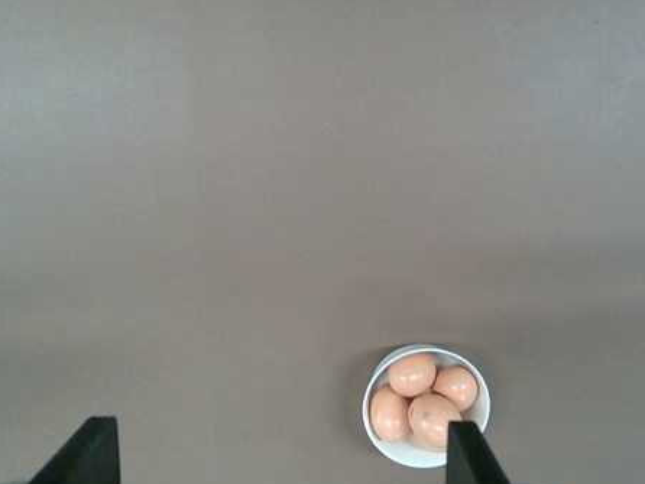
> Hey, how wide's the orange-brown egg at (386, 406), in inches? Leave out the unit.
1.3
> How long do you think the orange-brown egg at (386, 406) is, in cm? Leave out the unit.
5.0
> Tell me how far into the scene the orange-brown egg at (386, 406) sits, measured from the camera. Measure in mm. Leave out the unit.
517
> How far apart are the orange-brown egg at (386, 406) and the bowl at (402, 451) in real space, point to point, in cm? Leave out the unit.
4.7
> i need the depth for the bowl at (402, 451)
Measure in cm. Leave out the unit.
52.3
